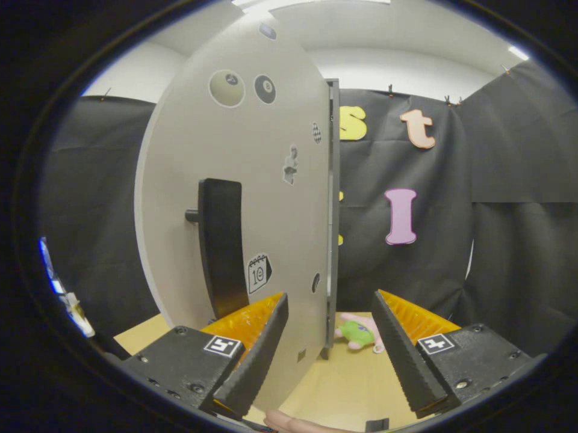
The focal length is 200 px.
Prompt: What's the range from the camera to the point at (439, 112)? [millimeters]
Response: 728 mm.

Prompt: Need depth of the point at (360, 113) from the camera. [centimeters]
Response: 87.8 cm.

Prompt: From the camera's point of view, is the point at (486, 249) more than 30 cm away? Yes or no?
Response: Yes.

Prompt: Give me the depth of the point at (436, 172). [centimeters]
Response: 77.4 cm.

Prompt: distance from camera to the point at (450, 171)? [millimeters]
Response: 746 mm.

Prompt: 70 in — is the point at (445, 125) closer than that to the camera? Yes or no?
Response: Yes.

